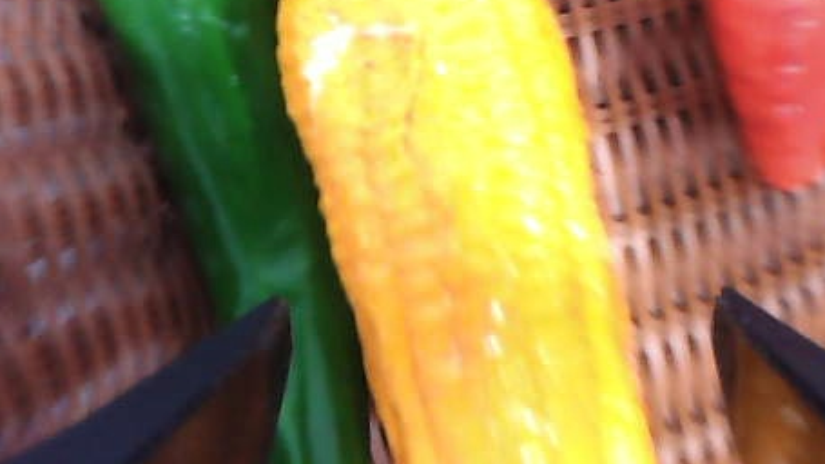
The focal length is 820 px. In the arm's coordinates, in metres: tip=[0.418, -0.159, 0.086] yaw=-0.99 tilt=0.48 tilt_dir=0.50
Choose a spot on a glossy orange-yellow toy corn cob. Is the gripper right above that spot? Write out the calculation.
Glossy orange-yellow toy corn cob: at (456, 245)
Spot straight below the gripper: (511, 315)
Offset right in the image ≈ -0.009 m
Offset up in the image ≈ 0.010 m
Image right, in the arm's axes = (cos(yaw), sin(yaw)) = (cos(-0.99), sin(-0.99)) = (0.549, -0.836)
Image up, in the arm's axes = (-sin(yaw), cos(yaw)) = (0.836, 0.549)
Move = offset right × image right + offset up × image up = -0.009 × (0.549, -0.836) + 0.010 × (0.836, 0.549) = (0.003, 0.013) m
Target = tip + move = (0.418, -0.159) + (0.003, 0.013) = (0.421, -0.146) m
Length of the move = √(0.003² + 0.013²) = 0.013 m
Lined up (within 0.02 m)? 0.013 < 0.02, so yes
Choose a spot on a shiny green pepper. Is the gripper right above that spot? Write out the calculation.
Shiny green pepper: at (184, 46)
Spot straight below the gripper: (511, 315)
Offset right in the image ≈ -0.055 m
Offset up in the image ≈ 0.044 m
Image right, in the arm's axes = (cos(yaw), sin(yaw)) = (cos(-0.99), sin(-0.99)) = (0.549, -0.836)
Image up, in the arm's axes = (-sin(yaw), cos(yaw)) = (0.836, 0.549)
Move = offset right × image right + offset up × image up = -0.055 × (0.549, -0.836) + 0.044 × (0.836, 0.549) = (0.007, 0.070) m
Target = tip + move = (0.418, -0.159) + (0.007, 0.070) = (0.425, -0.089) m
Length of the move = √(0.007² + 0.070²) = 0.070 m
Lined up (within 0.02 m)? 0.070 ≥ 0.02, so no
